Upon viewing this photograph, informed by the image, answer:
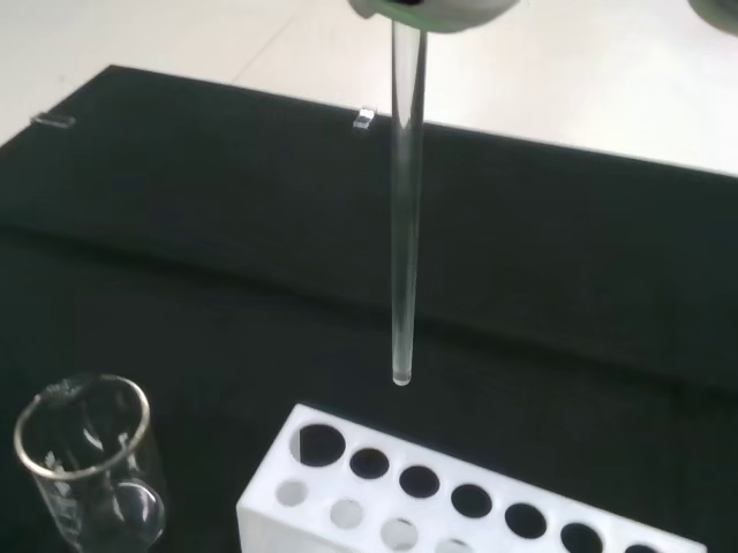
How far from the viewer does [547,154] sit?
804mm

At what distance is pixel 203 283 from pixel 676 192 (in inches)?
19.75

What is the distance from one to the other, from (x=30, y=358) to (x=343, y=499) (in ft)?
0.983

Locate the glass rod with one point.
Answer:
(403, 229)

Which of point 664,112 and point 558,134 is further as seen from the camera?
point 664,112

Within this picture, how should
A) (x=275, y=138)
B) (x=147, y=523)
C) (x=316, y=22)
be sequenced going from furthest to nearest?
1. (x=316, y=22)
2. (x=275, y=138)
3. (x=147, y=523)

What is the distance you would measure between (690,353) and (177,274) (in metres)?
0.434

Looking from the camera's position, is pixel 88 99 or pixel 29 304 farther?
pixel 88 99

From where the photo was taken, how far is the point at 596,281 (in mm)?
638

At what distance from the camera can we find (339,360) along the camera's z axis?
1.802ft

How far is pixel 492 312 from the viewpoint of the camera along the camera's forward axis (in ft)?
1.966

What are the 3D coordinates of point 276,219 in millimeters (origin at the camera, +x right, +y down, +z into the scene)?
(-93, -56, 682)

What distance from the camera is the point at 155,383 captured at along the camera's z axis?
0.522m

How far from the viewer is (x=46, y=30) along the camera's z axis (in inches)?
94.94

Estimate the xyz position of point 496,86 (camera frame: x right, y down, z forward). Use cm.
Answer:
(42.2, -65.1, 241.2)

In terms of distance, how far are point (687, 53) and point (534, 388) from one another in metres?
2.593

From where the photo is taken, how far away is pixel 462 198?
0.727 metres

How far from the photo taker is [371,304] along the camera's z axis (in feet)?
1.962
